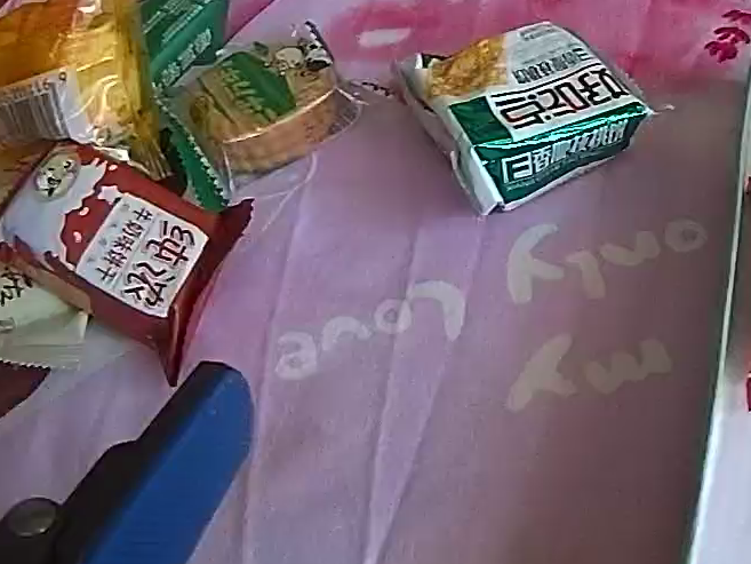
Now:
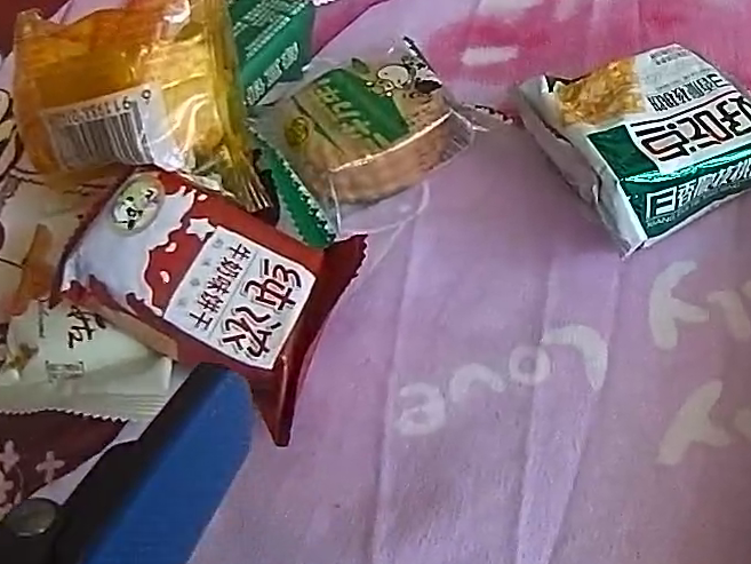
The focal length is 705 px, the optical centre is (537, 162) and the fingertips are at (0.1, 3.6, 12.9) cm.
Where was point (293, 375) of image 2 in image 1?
[183, 323]
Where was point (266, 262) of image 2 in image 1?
[166, 223]
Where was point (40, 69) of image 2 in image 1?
out of view
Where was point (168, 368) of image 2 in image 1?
[84, 322]
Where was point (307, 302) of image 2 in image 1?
[199, 258]
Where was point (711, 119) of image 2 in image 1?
[571, 90]
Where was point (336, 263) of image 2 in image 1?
[228, 225]
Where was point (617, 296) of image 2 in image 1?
[478, 255]
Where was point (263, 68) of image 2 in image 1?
[177, 52]
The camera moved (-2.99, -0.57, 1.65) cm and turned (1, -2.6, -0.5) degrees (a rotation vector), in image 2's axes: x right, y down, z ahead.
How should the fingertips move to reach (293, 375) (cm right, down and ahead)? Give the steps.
Match in image 1: (183, 323)
Lens distortion: too large to triangulate
Depth by eye ~ 15.8 cm
Right of the camera ~ -5.9 cm
Down from the camera ~ 5.1 cm
Offset = (right, down, depth) - fingertips = (-5.9, 5.1, 15.8) - (0.1, 3.6, 12.9) = (-6.0, 1.5, 2.9) cm
Between the fingers? no
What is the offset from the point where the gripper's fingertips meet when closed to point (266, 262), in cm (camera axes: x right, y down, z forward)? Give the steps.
Match in image 1: (166, 223)
Lens distortion: too large to triangulate
Depth by eye ~ 17.3 cm
Right of the camera ~ -7.1 cm
Down from the camera ~ 2.6 cm
Offset = (right, down, depth) - fingertips = (-7.1, 2.6, 17.3) - (0.1, 3.6, 12.9) = (-7.2, -1.0, 4.4) cm
Between the fingers? no
